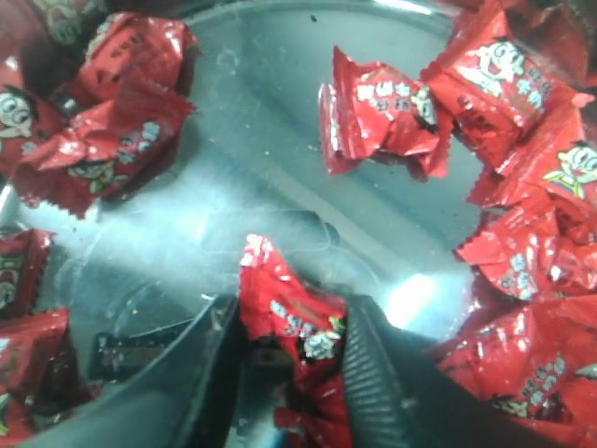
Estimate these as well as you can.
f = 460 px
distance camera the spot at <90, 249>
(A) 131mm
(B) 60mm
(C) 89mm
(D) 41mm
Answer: A
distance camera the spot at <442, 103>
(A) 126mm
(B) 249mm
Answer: A
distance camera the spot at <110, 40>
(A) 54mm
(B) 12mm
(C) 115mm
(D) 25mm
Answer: C
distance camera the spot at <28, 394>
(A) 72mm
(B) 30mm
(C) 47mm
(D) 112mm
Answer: D
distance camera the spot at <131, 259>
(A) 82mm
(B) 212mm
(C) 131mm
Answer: C
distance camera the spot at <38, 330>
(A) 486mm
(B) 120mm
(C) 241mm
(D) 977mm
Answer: B
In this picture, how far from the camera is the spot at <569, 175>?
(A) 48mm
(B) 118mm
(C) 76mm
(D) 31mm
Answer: B
